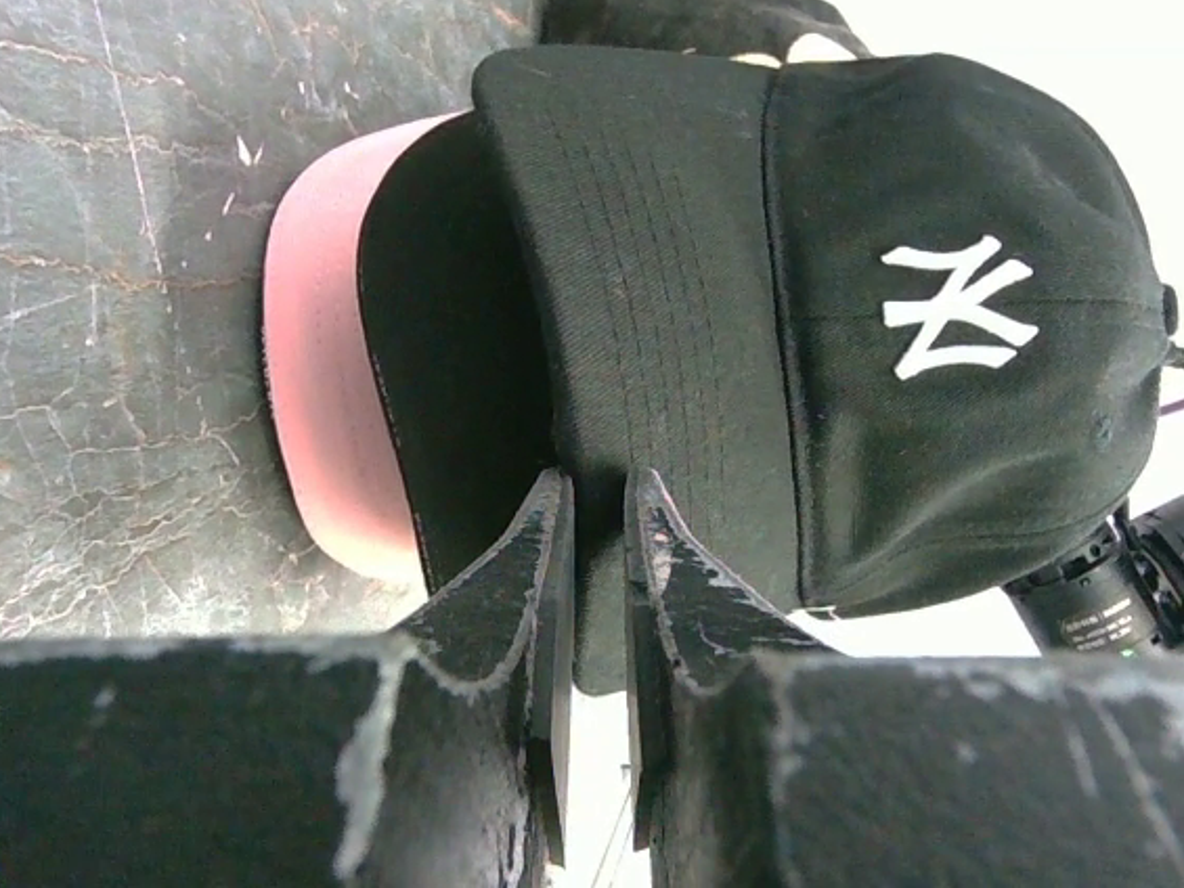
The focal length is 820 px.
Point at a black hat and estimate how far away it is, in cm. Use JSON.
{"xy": [845, 296], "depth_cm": 17.2}
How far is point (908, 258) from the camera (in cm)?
17.3
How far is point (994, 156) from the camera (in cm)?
17.6
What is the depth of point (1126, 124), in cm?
69.9
